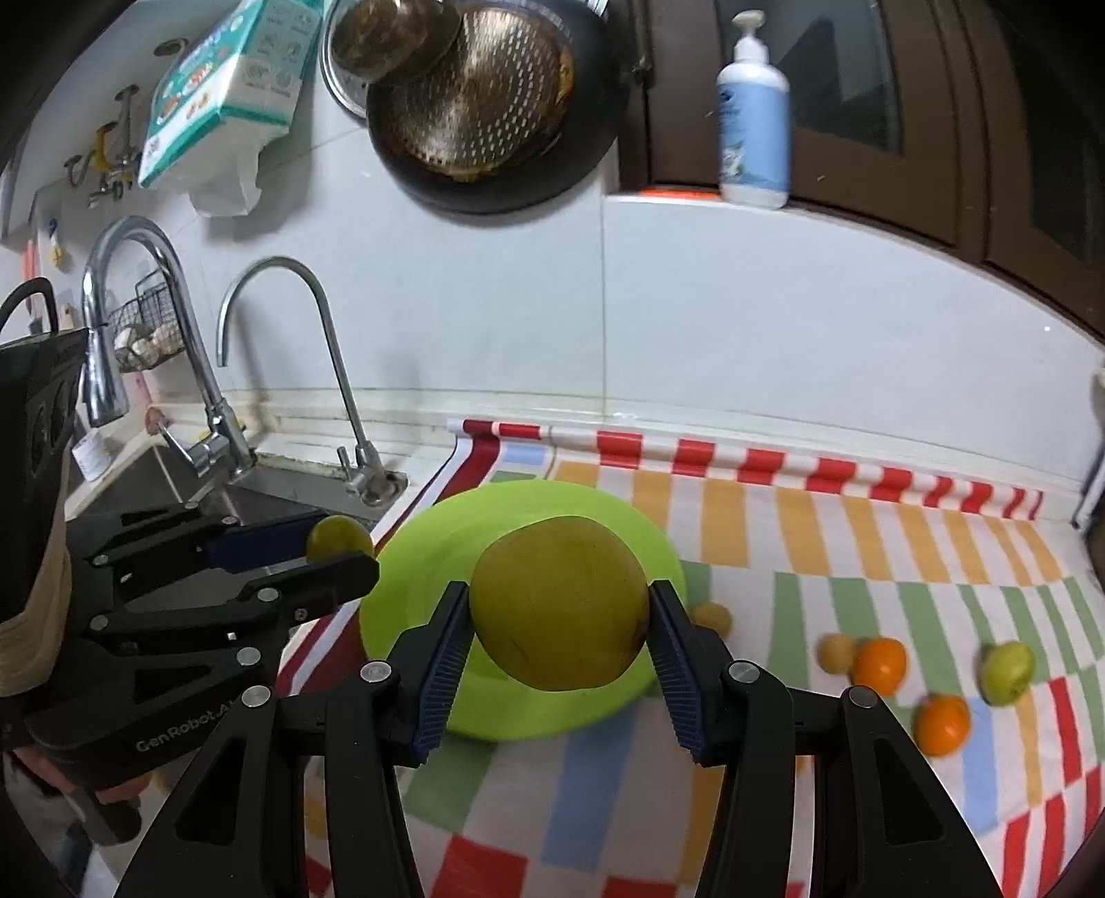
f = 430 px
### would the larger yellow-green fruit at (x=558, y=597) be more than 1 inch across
yes

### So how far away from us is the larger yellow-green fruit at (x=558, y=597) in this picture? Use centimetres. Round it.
~10 centimetres

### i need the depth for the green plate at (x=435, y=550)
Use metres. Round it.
~0.32 metres

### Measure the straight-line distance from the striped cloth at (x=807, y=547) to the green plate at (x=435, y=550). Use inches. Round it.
~12 inches

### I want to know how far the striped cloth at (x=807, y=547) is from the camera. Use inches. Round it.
~12 inches

